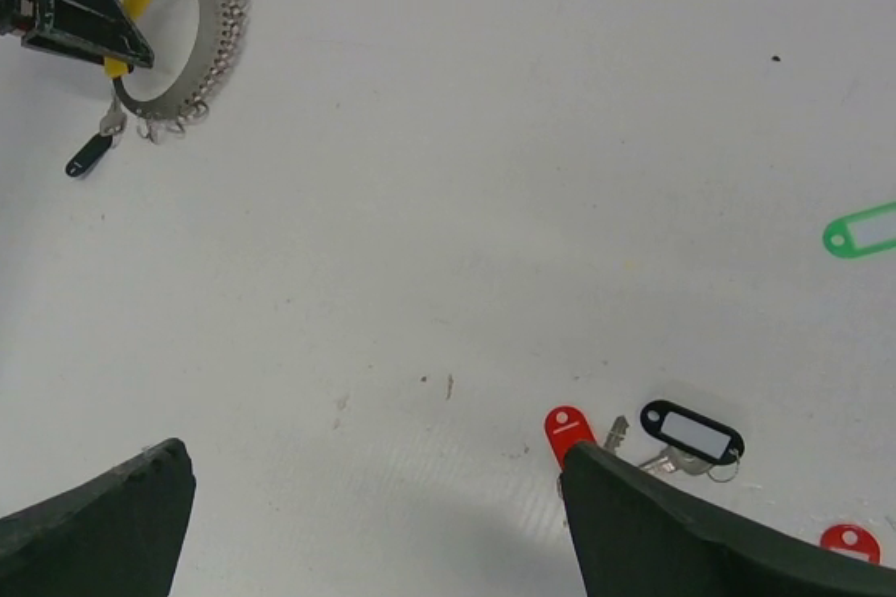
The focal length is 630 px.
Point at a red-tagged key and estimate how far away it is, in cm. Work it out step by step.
Location: (567, 428)
Endpoints: (549, 442), (588, 423)
Apparent size = √((588 − 549)² + (442 − 423)²) = 43 px
True size ≈ 2.3 cm
Depth = focal length × true size ÷ apparent size = 630 × 2.3 ÷ 43 = 33.7 cm
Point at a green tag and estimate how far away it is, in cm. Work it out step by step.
Location: (864, 232)
Endpoints: (856, 213), (868, 255)
Apparent size = √((868 − 856)² + (255 − 213)²) = 44 px
True size ≈ 2.2 cm
Depth = focal length × true size ÷ apparent size = 630 × 2.2 ÷ 44 = 31.5 cm
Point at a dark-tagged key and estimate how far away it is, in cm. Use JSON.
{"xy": [690, 427], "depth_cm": 30.2}
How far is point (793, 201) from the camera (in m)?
0.321
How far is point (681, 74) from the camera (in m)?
0.357
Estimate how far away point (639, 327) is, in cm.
33.4
